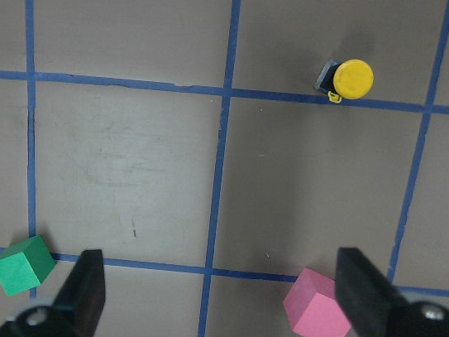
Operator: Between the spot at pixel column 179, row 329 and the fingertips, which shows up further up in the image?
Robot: the fingertips
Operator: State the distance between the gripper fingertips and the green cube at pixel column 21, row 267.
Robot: 38.8 centimetres
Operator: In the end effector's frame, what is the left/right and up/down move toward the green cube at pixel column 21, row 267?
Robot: left by 22.3 centimetres, down by 15.0 centimetres
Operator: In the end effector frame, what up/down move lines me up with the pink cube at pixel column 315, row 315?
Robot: down by 20.3 centimetres
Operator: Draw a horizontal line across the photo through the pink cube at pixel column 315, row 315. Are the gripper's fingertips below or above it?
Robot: above
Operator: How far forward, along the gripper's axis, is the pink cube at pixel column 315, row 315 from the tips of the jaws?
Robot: 27.0 centimetres
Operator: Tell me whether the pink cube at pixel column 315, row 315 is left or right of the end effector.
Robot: right
